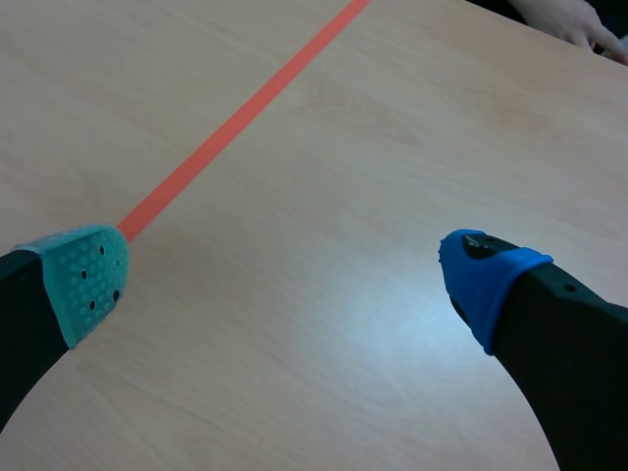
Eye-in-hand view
**Question:** Who is nearer to the camera, the surface at (18, 440) or the surface at (30, 49)? Answer in a sentence.
**Answer:** I'd say the surface at (18, 440).

**Question:** Which sits further from the lens, the surface at (249, 190) or the surface at (206, 324)? Tell me briefly.
**Answer:** The surface at (249, 190), by depth.

**Question:** Depth reading at the surface at (608, 229), in centimeters? Answer in a sentence.
**Answer:** That's 37.0 centimetres.

**Question:** Is the surface at (39, 201) less than 10 centimetres from the camera? (Y/N)
**Answer:** N

**Question:** How long would a straight line from the surface at (39, 201) to the surface at (322, 329) be, in centimeters? Tell me briefly.
**Answer:** About 26.2 centimetres.

